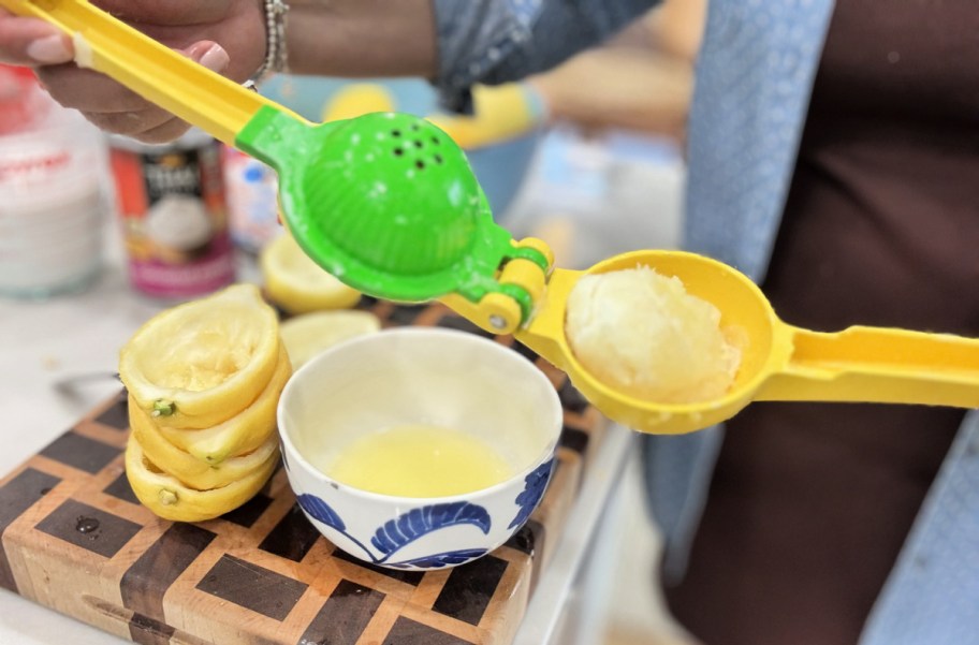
Query: real length of the stack of lemon rind?
Result: ~10.0 cm.
Query: I'm curious how wide the squeezed lemon half at (202, 358) is.
Result: ~7.3 cm.
Query: To pick up the white ceramic bowl, how wide is it across?
Result: ~12.5 cm.
Query: Measured side to side, is the stack of lemon rind larger than 3 cm? (Y/N)
Result: Y.
